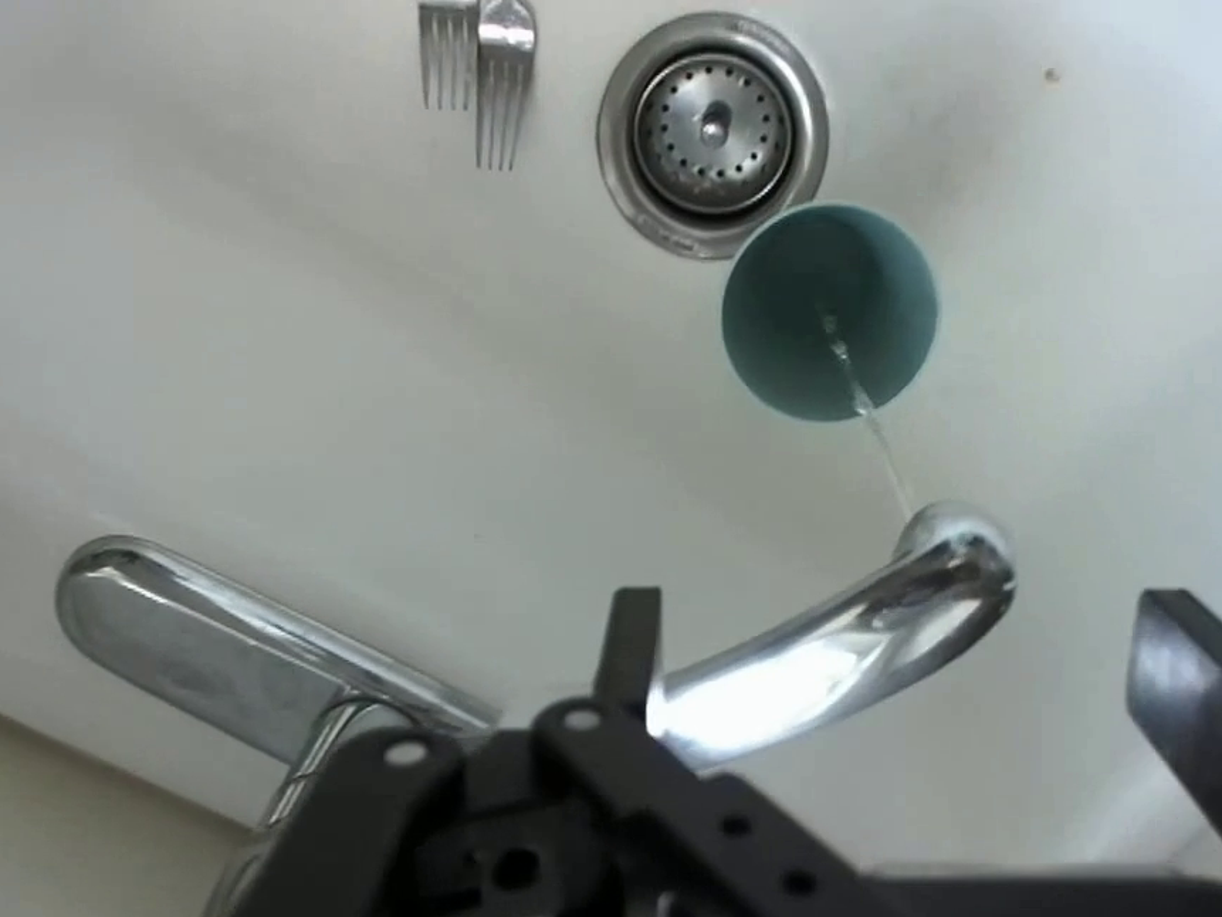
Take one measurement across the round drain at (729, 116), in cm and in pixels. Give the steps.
Real span ~ 11.6 cm
Edge pixels: (613, 199), (804, 63)
Apparent span = sqrt((804 - 613)**2 + (199 - 63)**2) = 234 px
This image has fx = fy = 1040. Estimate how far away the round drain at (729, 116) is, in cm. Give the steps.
Distance from the camera = focal length * real span / apparent span = 1040 * 11.6 / 234 = 51.6 cm
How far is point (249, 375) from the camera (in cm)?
53.1
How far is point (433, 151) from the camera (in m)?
0.522
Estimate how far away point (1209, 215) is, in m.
0.528
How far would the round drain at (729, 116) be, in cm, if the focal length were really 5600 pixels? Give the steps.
Distance from the camera = focal length * real span / apparent span = 5600 * 11.6 / 234 = 277.6 cm
